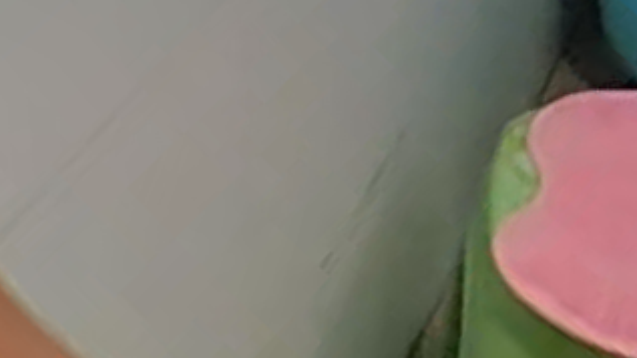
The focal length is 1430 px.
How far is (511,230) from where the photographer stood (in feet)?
2.954

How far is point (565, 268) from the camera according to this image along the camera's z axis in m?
0.874

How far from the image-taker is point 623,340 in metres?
0.849

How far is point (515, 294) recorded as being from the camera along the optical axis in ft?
2.876

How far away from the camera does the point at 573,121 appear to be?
976mm

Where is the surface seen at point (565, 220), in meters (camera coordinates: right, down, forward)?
(0.157, 0.026, 0.908)

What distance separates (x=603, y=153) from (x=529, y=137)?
56mm

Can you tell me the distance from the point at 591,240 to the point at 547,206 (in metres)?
0.037

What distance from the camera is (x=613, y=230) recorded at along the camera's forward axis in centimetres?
90.8

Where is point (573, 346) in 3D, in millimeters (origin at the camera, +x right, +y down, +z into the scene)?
(153, 100, 857)

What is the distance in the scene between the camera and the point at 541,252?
884 millimetres

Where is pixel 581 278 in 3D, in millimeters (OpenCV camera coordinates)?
(160, 60, 868)

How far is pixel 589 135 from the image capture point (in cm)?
96.6

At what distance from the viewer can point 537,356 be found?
88.4 cm
